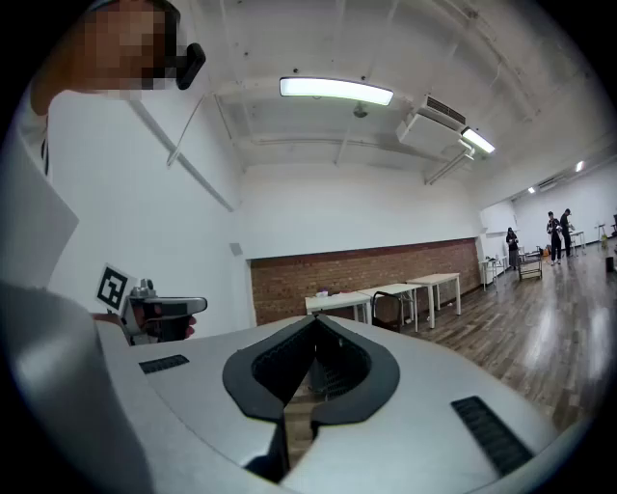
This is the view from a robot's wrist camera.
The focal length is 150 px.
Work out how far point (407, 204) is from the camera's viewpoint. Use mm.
2518 mm
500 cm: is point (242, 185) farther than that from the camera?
No
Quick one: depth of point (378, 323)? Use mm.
1428 mm
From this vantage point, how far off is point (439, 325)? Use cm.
171.1 cm
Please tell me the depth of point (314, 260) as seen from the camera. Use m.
2.289 m
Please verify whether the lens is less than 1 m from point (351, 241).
No
